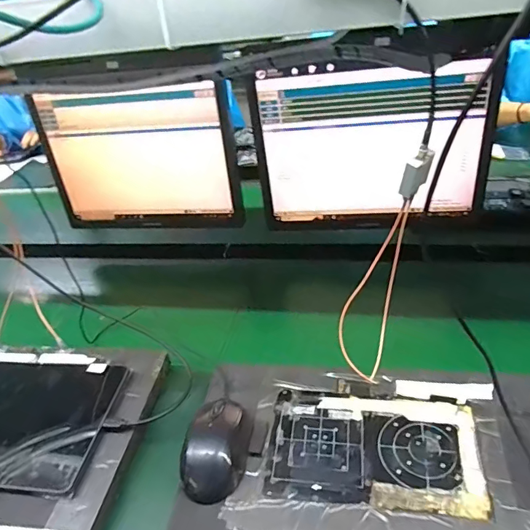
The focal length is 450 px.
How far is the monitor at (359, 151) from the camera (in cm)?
73.8
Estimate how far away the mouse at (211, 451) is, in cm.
48.1
